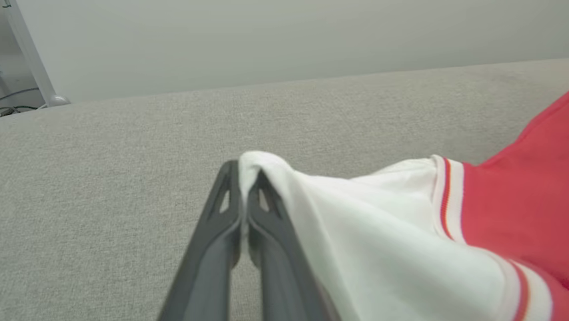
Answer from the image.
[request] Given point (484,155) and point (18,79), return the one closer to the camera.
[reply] point (484,155)
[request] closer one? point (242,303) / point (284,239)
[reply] point (284,239)
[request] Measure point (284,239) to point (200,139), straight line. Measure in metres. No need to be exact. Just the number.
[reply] 0.25
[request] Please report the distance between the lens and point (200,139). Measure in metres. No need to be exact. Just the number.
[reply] 0.31
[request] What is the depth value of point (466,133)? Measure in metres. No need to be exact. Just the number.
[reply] 0.33
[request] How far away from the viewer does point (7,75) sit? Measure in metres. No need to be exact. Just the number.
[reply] 1.19
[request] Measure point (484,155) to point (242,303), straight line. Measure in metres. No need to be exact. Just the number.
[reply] 0.24
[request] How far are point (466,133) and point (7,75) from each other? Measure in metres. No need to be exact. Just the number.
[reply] 1.63
